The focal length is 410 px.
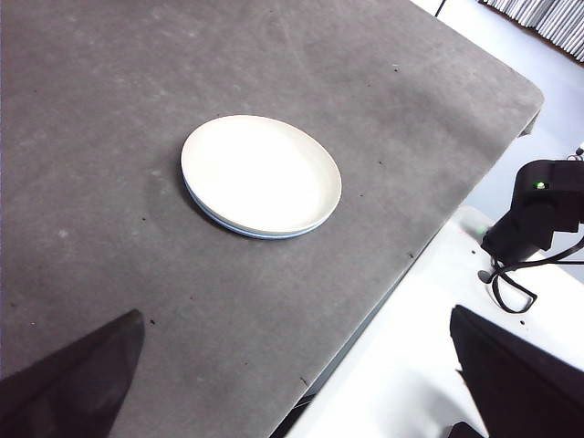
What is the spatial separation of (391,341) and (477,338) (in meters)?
0.377

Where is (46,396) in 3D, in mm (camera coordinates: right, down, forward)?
(-50, 35, 82)

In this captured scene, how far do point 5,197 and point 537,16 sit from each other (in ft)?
11.700

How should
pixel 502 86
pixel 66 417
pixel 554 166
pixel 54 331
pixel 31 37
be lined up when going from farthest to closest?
1. pixel 502 86
2. pixel 31 37
3. pixel 554 166
4. pixel 54 331
5. pixel 66 417

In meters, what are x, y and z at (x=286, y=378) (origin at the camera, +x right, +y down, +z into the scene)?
(-0.012, 0.156, 0.407)

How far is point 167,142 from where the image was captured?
0.543 metres

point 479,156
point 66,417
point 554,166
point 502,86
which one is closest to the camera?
point 66,417

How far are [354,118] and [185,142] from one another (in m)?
0.294

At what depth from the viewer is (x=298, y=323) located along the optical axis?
44.3 cm

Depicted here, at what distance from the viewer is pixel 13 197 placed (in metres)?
0.441

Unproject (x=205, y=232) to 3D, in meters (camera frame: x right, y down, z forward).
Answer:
(-0.108, 0.015, 0.478)

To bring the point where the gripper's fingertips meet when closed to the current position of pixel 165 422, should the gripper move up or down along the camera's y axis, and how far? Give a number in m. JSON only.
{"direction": "down", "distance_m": 0.146}

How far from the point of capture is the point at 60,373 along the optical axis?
86mm

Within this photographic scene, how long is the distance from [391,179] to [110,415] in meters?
0.552

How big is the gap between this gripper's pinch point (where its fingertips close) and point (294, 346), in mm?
321

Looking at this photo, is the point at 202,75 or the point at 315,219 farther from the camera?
the point at 202,75

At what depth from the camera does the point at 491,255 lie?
560 millimetres

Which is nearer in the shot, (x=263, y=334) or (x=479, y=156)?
(x=263, y=334)

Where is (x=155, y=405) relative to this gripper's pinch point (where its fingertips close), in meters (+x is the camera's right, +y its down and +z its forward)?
(-0.127, 0.134, 0.242)

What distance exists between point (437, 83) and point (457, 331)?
0.777 m

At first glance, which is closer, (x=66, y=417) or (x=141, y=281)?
(x=66, y=417)

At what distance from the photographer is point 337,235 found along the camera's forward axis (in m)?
0.526

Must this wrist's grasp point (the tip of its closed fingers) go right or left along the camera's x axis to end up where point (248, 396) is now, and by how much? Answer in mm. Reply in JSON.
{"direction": "left", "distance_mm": 48}

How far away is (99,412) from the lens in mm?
100

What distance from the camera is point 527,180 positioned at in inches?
19.36

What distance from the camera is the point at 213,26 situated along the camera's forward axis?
2.360 feet

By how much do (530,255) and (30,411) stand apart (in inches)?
22.43
